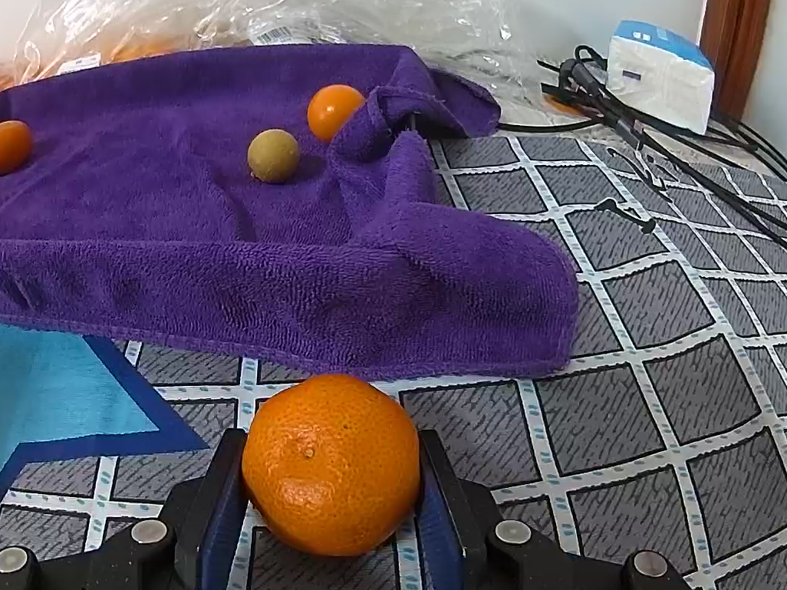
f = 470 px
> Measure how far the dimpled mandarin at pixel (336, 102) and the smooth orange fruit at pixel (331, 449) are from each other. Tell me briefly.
Straight line: 0.177 m.
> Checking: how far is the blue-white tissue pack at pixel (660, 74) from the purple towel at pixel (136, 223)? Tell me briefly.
About 0.363 m.
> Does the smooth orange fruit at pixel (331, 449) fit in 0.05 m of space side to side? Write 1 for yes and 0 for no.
1
